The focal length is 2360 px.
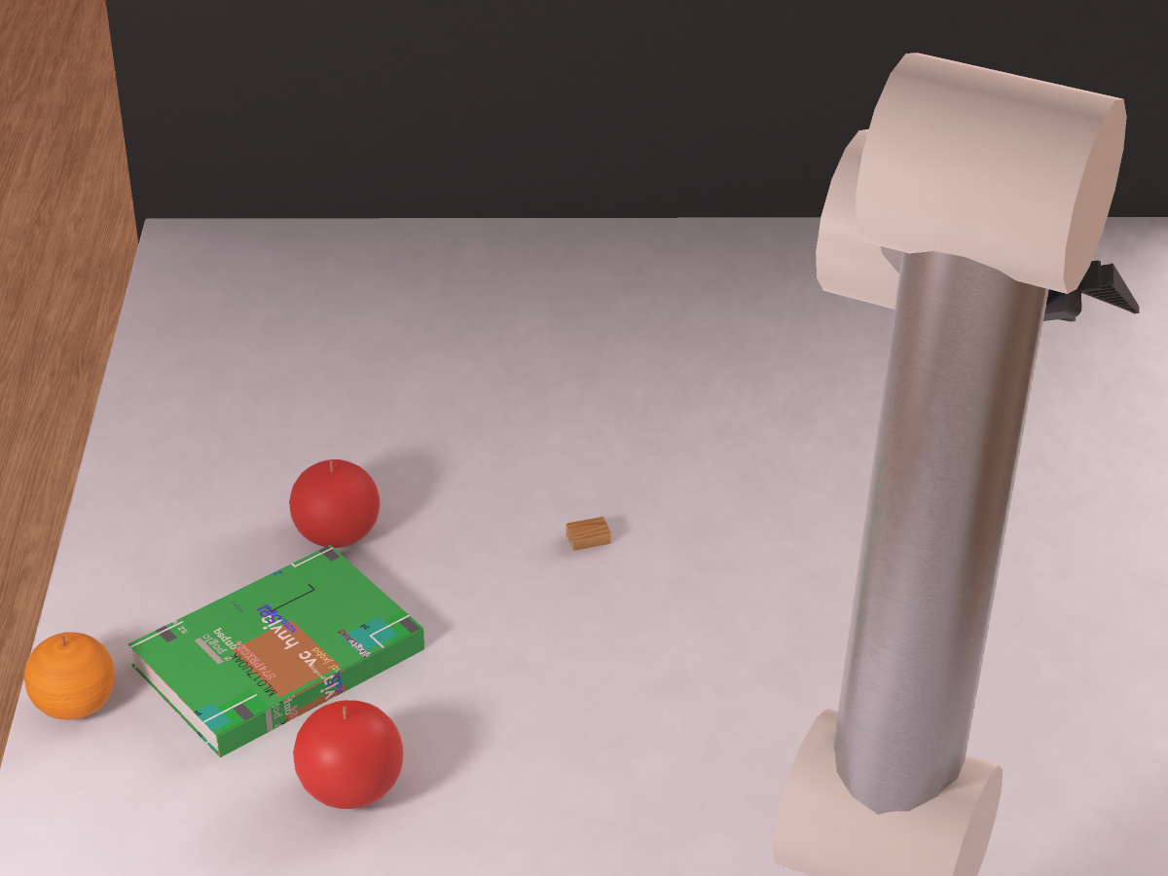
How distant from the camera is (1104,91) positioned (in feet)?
7.75

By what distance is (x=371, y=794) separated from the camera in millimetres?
1758

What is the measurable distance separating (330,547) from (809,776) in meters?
0.62

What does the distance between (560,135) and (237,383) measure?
42.9 centimetres

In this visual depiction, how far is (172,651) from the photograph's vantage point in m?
1.89

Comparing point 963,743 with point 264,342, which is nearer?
point 963,743

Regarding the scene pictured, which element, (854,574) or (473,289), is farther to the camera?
(473,289)

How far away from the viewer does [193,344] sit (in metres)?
2.27

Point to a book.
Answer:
[275, 649]

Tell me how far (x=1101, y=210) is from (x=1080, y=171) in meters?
0.08

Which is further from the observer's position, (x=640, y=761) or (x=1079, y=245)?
(x=640, y=761)

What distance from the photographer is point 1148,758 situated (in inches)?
72.16

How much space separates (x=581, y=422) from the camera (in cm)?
217.2

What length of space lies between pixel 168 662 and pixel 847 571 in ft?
1.88

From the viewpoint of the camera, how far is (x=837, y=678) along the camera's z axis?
190.3cm

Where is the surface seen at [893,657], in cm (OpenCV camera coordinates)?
(18.7, 13.3, 143.1)

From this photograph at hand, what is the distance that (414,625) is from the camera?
1.92 meters

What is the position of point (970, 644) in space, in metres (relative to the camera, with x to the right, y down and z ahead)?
(0.235, 0.125, 1.432)
